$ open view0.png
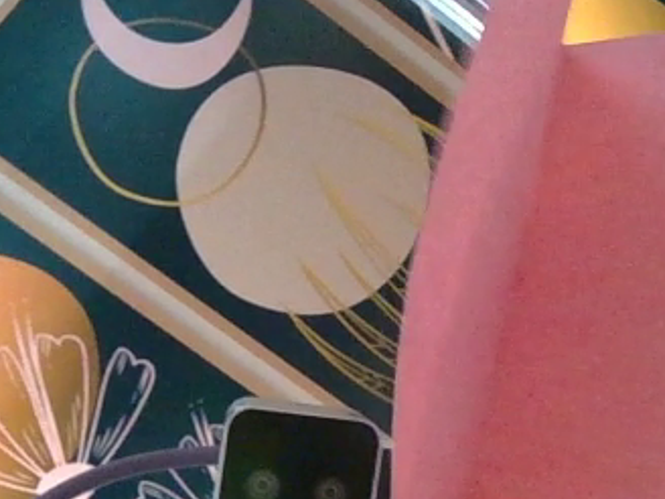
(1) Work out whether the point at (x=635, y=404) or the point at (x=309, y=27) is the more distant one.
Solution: The point at (x=309, y=27), I'd say.
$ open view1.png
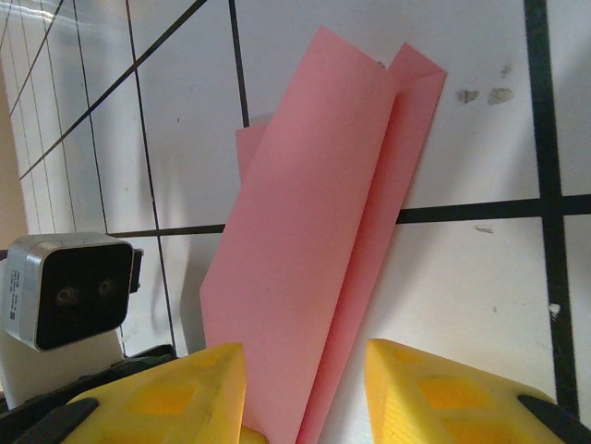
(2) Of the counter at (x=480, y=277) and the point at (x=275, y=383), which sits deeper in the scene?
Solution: Farther: the point at (x=275, y=383)
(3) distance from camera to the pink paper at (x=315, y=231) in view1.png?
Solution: That's 10.7 centimetres.
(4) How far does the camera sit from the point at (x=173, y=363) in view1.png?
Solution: Somewhere near 7.9 centimetres.
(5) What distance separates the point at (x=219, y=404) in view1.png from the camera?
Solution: Roughly 6.9 centimetres.
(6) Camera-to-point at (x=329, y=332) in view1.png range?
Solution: Maybe 12.1 centimetres.
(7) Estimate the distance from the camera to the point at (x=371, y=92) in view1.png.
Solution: The camera is 9.4 centimetres from the point at (x=371, y=92) in view1.png.
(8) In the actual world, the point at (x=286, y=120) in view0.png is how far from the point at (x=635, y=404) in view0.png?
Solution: approx 70.7 centimetres
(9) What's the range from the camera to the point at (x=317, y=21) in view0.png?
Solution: It's roughly 84.2 centimetres from the lens.
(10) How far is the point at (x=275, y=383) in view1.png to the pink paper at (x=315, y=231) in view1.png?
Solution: Estimated: 5.7 centimetres.
